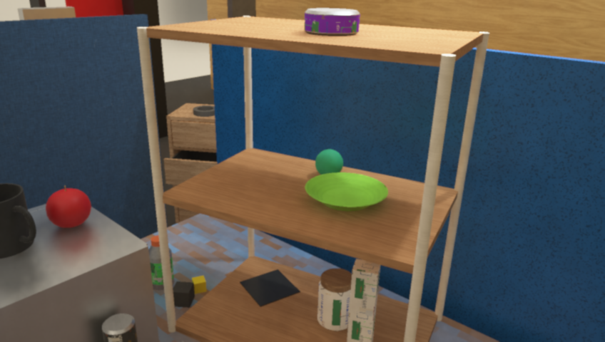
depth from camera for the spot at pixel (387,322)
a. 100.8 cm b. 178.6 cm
a.

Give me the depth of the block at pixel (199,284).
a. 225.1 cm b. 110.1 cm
b.

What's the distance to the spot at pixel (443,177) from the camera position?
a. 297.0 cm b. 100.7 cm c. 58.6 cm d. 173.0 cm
b.

